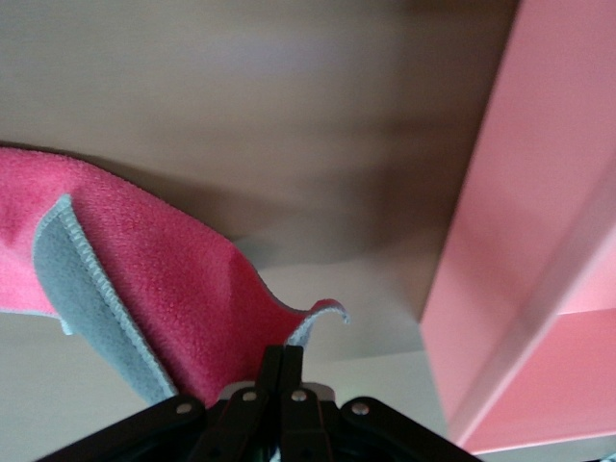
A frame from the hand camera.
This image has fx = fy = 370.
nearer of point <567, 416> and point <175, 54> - Point <175, 54>.
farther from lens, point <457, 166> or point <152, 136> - Point <457, 166>.
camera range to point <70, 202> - 170 mm.
